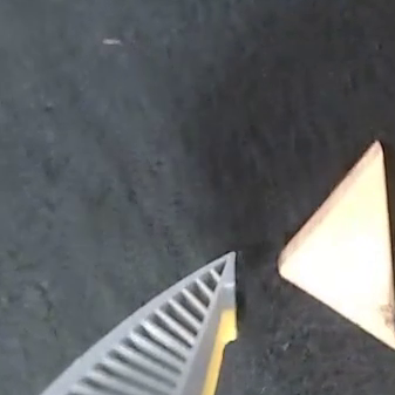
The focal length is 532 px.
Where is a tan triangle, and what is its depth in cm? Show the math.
Location: (350, 248)
Edges: (280, 253), (391, 245)
Size in pixels = √((391 - 280)² + (253 - 245)²) = 111 px
Physical size ≈ 2.4 cm
Distance from the camera = focal length · physical size / size in pixels = 532 · 2.4 / 111 = 11.5 cm
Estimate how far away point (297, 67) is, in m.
0.103
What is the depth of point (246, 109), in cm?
10.7
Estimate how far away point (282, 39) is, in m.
0.101
